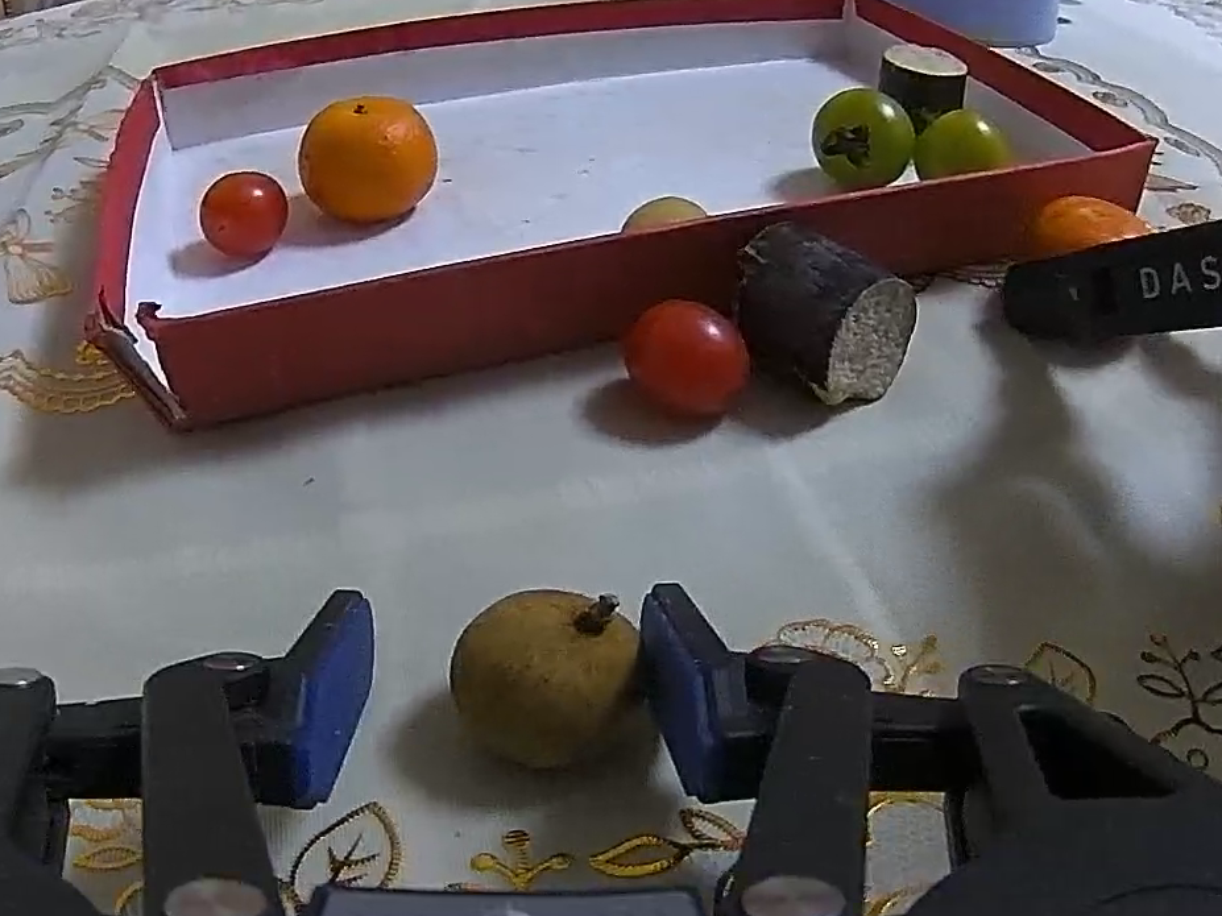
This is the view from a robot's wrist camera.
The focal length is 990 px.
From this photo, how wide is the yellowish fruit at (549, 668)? about 2.7 cm
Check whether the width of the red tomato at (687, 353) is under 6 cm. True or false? true
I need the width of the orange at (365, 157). about 4.3 cm
